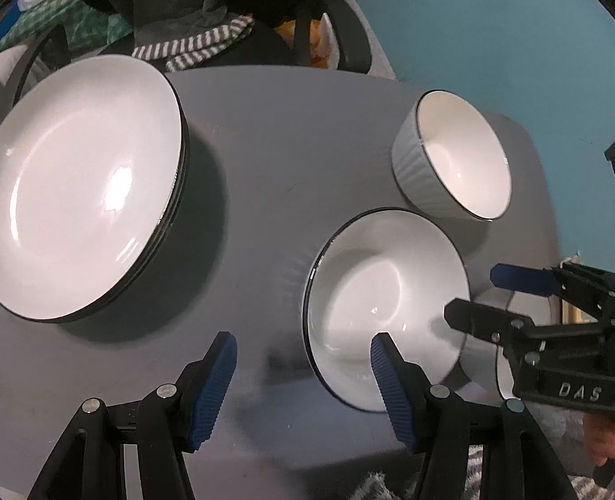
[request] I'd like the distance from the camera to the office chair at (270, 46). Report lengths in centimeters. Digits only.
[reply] 44.7
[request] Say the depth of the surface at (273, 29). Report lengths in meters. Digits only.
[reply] 0.453
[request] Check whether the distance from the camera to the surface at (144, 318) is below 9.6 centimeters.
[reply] no
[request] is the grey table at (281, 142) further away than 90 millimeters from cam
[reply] yes
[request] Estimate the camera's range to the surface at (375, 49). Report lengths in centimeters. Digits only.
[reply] 64.8
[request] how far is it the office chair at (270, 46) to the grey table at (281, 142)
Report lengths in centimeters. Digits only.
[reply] 42.2
